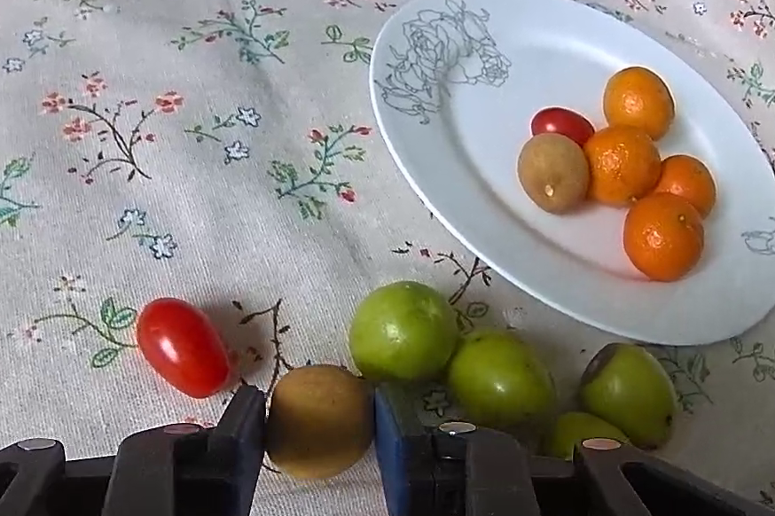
After turning this image 90 degrees to the right, is the red cherry tomato at 184,347 in the top or bottom half? top
Suppose this photo were printed on window glass so it reads correctly from indoors. Seen from indoors, is the red cherry tomato at 184,347 to the right or left of the round brown fruit at 320,410? left
